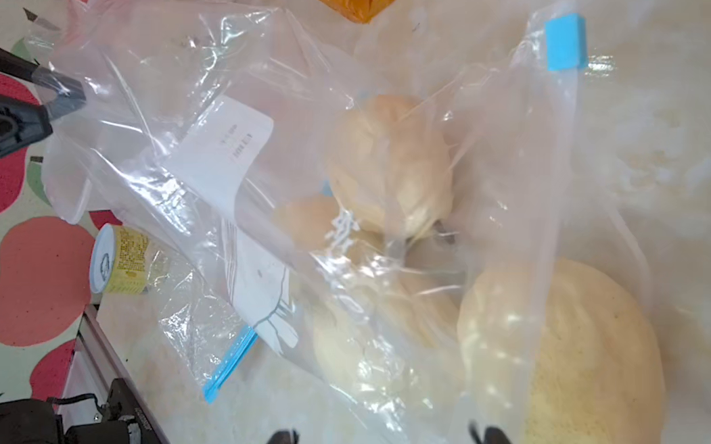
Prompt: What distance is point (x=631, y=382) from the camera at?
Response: about 14.6 centimetres

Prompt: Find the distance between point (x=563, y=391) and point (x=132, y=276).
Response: about 50.2 centimetres

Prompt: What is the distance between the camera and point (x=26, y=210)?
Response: about 68.2 centimetres

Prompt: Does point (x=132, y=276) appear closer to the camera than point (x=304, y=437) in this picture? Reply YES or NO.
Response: NO

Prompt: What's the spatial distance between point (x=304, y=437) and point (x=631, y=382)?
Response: about 24.8 centimetres

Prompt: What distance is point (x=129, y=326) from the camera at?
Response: about 61.3 centimetres

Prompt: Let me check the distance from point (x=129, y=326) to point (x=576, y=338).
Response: about 59.6 centimetres

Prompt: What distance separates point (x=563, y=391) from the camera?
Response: about 14.9 centimetres

